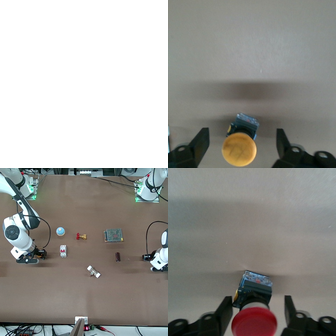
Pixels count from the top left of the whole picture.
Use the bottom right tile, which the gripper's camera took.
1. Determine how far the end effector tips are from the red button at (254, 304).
approximately 41 mm
